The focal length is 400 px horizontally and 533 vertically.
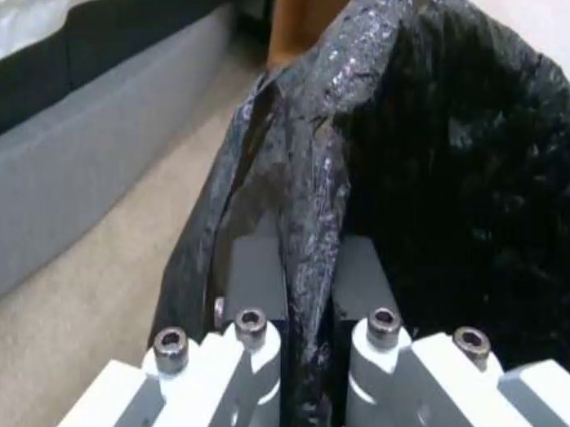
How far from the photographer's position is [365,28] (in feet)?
0.47

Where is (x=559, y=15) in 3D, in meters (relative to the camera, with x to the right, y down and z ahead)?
(0.786, -0.427, 1.202)

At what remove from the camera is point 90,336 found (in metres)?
0.57

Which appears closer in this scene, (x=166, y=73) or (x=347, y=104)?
(x=347, y=104)

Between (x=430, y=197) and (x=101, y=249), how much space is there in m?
0.62

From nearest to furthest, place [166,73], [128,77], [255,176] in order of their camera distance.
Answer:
[255,176]
[128,77]
[166,73]

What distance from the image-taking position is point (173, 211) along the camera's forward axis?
788 millimetres

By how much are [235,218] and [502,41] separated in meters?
0.13

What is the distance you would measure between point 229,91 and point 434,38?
105.0 cm

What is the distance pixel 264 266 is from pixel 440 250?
137 millimetres

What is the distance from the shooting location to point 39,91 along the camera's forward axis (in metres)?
0.55

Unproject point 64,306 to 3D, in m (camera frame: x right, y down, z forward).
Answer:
(-0.343, 0.108, 0.595)

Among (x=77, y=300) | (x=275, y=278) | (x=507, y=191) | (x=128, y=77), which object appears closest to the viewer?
(x=275, y=278)

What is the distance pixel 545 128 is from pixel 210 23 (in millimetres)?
953

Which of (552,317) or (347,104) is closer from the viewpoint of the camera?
(347,104)

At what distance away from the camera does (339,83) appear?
0.426 ft

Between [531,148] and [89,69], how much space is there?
2.072 feet

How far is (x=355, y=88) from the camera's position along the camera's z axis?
5.11 inches

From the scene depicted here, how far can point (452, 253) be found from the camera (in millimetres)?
219

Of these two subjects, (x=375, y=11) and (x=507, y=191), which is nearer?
(x=375, y=11)

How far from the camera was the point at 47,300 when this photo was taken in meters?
0.59

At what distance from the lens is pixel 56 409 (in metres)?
0.49

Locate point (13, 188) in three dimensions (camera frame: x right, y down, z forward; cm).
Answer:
(-38.3, -2.7, 53.8)
